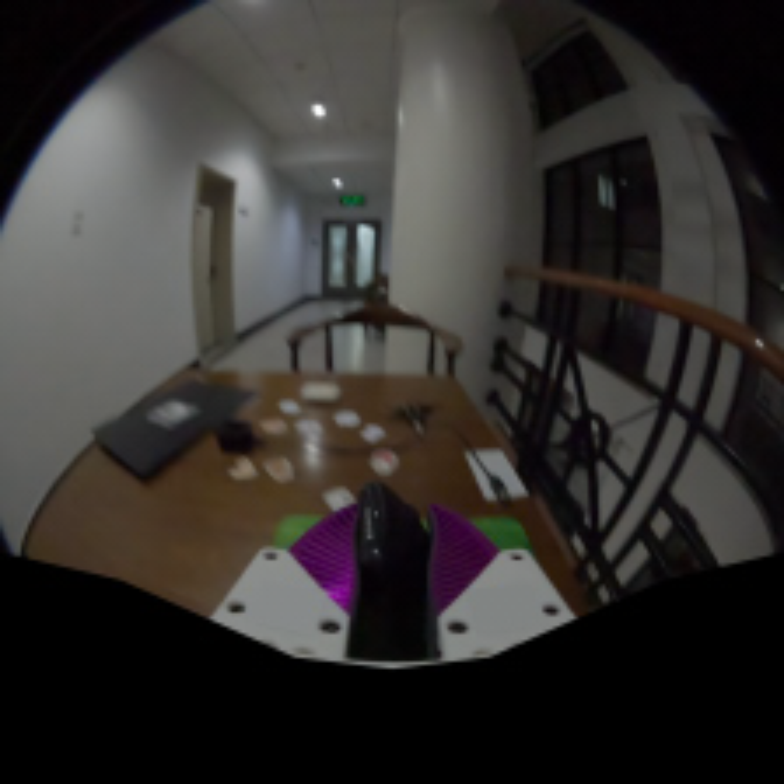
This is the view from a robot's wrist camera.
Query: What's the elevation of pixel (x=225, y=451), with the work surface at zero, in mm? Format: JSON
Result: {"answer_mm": 0}
